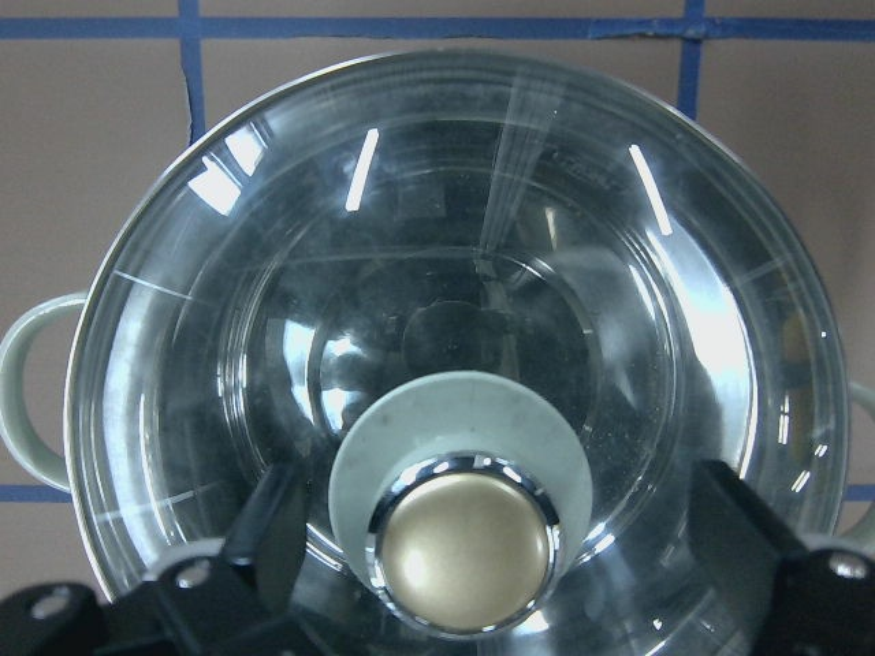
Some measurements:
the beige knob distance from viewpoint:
13.9 cm
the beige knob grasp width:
3.7 cm
